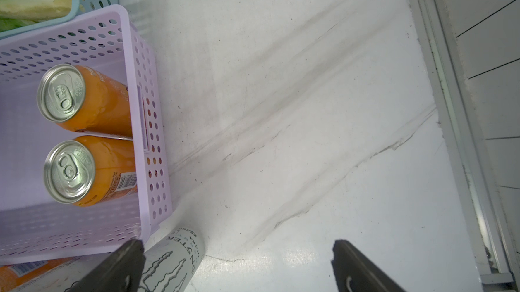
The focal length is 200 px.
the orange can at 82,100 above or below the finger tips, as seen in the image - above
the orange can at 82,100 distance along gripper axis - 11.8 centimetres
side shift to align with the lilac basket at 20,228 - left: 34.8 centimetres
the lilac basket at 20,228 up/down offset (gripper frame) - down: 17.0 centimetres
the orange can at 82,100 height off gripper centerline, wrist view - up: 3.5 centimetres
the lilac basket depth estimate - 31.1 centimetres
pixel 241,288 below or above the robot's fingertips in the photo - below
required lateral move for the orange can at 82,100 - left
